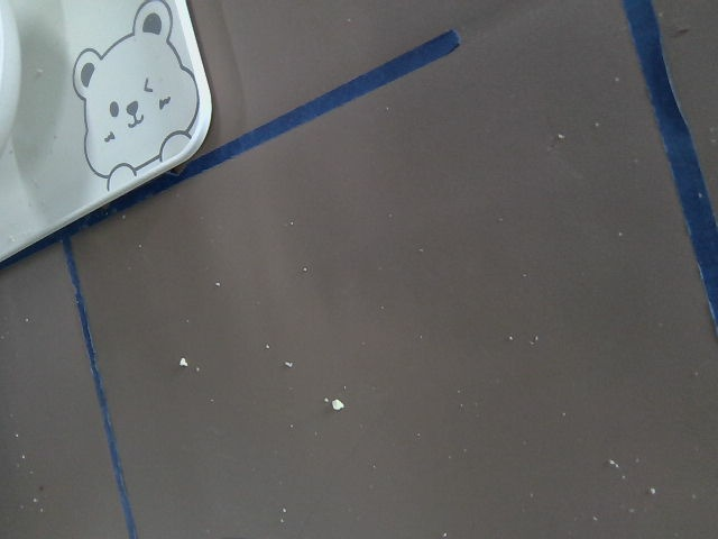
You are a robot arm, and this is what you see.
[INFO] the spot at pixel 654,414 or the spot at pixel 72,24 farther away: The spot at pixel 72,24.
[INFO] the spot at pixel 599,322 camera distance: 0.226 metres.
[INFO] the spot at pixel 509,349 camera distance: 0.245 metres.
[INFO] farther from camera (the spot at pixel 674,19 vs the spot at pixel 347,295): The spot at pixel 347,295.
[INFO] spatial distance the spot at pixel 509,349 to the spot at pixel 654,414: 0.064 metres.
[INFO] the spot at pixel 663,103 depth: 0.208 metres.
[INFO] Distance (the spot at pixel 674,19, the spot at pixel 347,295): 0.192 metres.
